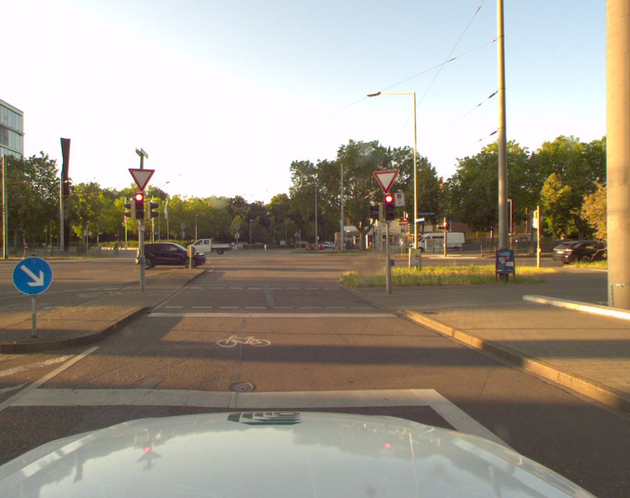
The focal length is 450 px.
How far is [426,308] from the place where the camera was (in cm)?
1062

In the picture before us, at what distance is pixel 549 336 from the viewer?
7.29 metres

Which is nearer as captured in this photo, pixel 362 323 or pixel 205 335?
pixel 205 335

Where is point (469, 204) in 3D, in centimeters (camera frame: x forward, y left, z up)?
(6394, -2053, 603)

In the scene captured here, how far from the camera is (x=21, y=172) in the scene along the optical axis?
6583 cm

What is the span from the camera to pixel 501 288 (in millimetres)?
15709

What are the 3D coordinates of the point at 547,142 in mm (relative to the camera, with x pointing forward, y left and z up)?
(70586, -33608, 15554)

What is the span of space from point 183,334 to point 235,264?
21.8 meters

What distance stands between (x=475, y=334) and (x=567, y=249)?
25278mm

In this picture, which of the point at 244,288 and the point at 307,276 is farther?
the point at 307,276

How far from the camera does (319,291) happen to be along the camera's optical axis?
15.4 m

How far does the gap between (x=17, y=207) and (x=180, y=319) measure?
207 ft

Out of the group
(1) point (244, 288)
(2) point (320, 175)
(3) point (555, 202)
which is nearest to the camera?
(1) point (244, 288)

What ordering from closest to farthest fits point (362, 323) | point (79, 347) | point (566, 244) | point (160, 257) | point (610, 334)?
point (79, 347) → point (610, 334) → point (362, 323) → point (160, 257) → point (566, 244)

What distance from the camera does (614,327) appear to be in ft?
26.4

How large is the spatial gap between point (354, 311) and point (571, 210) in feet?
18.3

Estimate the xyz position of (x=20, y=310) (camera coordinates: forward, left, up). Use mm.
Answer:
(10244, 7351, -1529)

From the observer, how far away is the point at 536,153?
243 feet

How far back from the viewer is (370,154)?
74960 millimetres

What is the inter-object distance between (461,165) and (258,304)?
229 feet

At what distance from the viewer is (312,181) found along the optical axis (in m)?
74.3

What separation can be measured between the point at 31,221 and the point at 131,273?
4620 centimetres

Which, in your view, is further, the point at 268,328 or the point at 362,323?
the point at 362,323
